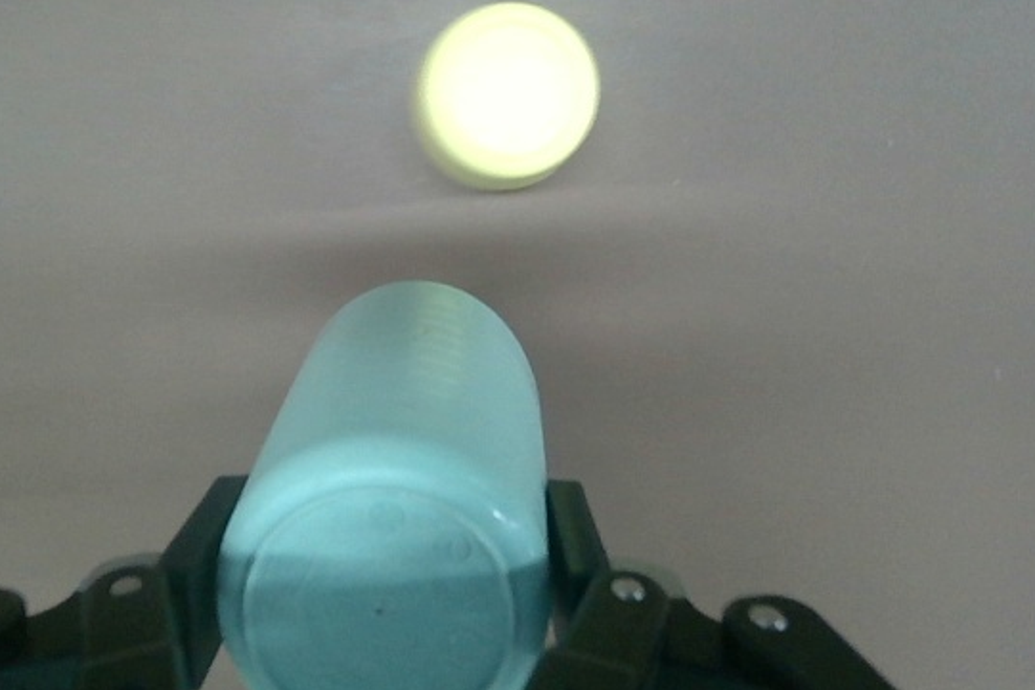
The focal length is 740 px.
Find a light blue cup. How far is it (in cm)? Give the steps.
Location: (381, 559)
Edges: (243, 491), (544, 491)
Size in the image = 544 - 243 = 301 px
Physical size ≈ 5.7 cm
Depth = focal length * physical size / size in the image = 740 * 5.7 / 301 = 14.0 cm
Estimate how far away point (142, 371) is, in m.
0.335
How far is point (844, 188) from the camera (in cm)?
31.8
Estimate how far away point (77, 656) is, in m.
0.101
